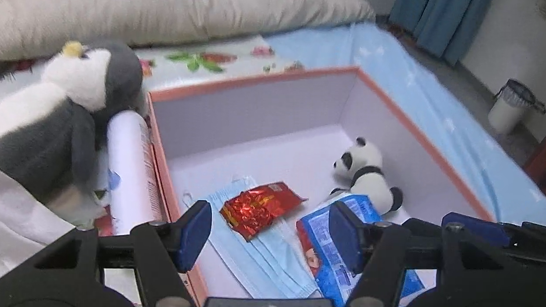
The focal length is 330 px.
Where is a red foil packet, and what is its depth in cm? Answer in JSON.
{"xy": [261, 210], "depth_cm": 39.3}
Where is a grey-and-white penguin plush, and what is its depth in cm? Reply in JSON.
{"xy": [65, 124], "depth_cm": 34.2}
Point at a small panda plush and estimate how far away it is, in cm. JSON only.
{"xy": [369, 175], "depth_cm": 41.3}
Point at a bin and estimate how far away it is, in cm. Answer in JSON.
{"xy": [509, 111], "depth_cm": 160.4}
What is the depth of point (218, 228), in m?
0.382
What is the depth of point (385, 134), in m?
0.453
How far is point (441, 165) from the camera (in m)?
0.366
